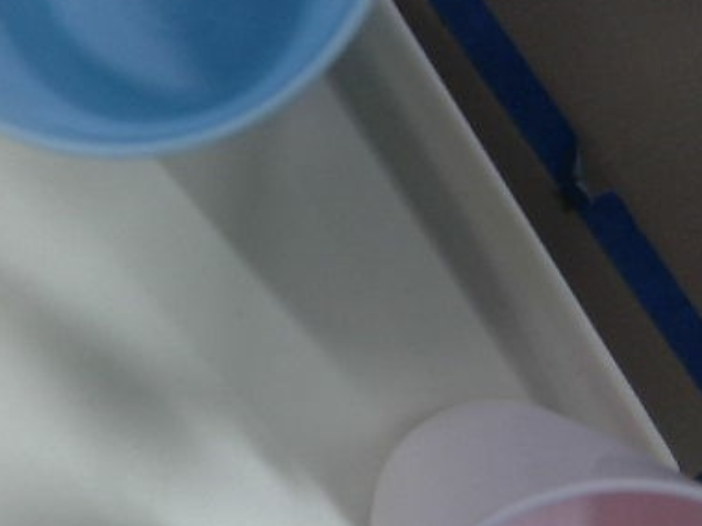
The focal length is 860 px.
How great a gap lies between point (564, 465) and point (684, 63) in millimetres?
102

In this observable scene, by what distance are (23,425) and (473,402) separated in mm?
107

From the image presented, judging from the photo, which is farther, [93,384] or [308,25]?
[93,384]

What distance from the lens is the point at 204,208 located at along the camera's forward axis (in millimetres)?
194

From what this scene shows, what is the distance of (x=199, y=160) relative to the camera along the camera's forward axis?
0.192 metres

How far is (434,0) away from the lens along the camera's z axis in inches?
7.76

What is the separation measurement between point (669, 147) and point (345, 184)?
7.6 cm

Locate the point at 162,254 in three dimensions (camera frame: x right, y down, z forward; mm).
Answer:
(-43, -2, 194)

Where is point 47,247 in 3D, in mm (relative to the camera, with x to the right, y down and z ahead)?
(-68, -4, 191)

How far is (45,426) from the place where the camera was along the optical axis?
196 mm

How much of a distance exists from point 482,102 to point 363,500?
0.321 feet

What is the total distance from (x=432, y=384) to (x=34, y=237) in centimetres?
9.8

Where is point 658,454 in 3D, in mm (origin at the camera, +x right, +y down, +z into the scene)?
(75, 47, 211)

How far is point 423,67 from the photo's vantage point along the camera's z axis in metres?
0.195

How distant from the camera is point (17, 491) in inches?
7.76

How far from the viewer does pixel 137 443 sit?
19.9 cm

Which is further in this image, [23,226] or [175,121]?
[23,226]

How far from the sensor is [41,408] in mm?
195

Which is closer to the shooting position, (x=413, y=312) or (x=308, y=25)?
(x=308, y=25)

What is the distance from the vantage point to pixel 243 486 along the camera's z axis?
7.98 inches
